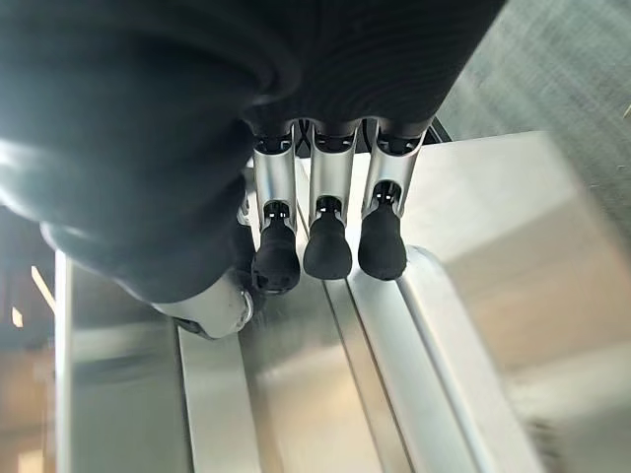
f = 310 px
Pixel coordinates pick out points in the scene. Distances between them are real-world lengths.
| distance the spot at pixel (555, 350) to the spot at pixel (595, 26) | 48.4 cm |
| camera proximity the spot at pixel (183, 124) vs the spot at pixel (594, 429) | the spot at pixel (183, 124) |
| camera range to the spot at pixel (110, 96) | 3.8 cm |
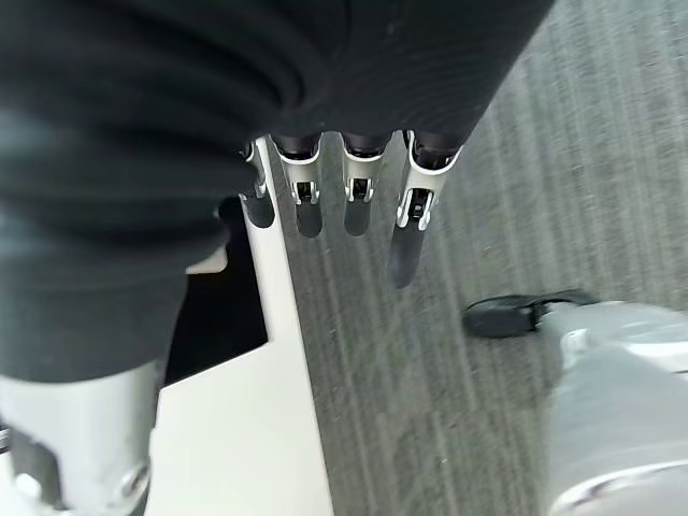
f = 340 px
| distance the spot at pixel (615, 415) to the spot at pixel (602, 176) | 43.7 cm |
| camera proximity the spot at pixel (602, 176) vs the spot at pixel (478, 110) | the spot at pixel (478, 110) |
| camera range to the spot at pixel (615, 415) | 18.8 cm |
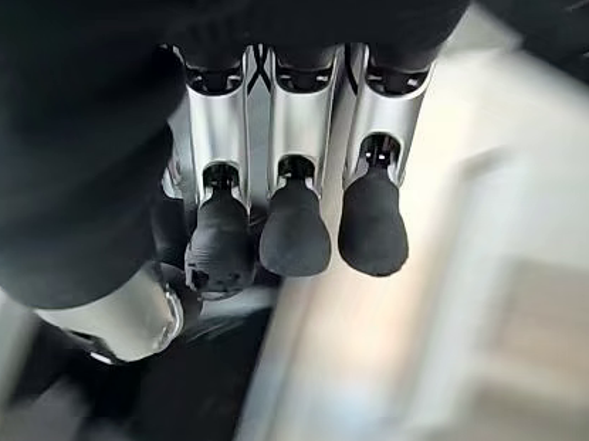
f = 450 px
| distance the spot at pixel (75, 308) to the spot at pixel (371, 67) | 7.9 cm |
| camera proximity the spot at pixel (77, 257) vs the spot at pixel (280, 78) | the spot at pixel (77, 257) |
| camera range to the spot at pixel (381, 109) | 11.2 cm |
